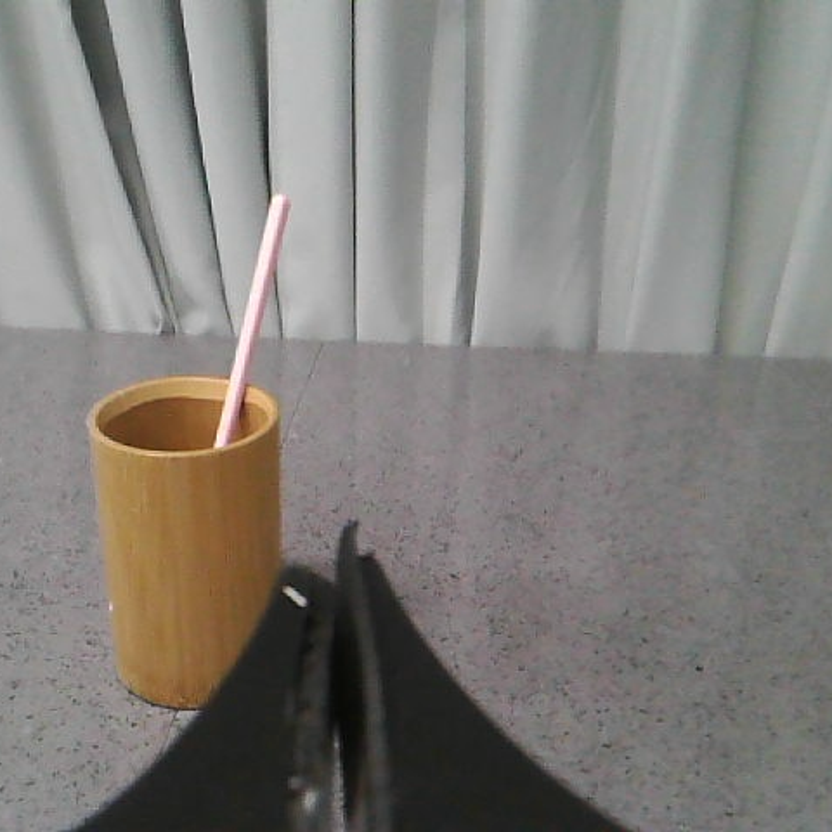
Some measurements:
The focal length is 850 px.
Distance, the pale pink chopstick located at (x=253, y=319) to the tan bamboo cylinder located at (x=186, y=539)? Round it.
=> 10 centimetres
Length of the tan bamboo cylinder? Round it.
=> 15 centimetres
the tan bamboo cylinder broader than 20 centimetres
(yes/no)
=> no
